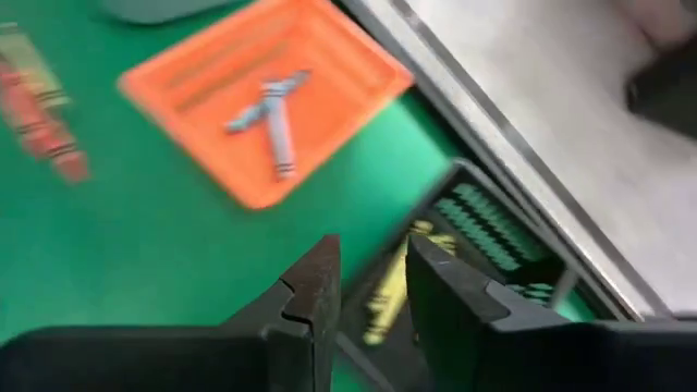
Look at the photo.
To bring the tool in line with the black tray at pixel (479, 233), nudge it right.
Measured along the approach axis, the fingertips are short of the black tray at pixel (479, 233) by 14.9 cm.
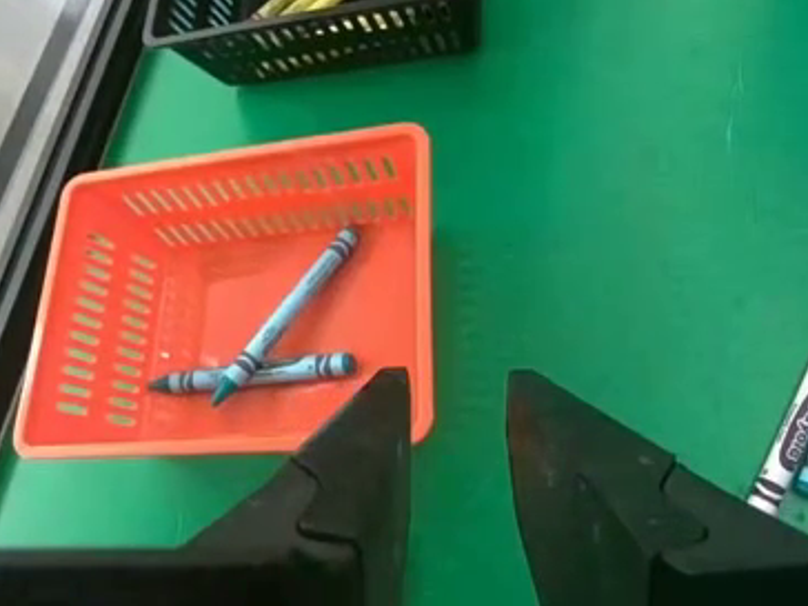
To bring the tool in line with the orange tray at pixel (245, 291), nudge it left.
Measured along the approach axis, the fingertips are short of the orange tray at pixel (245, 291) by 19.5 cm.
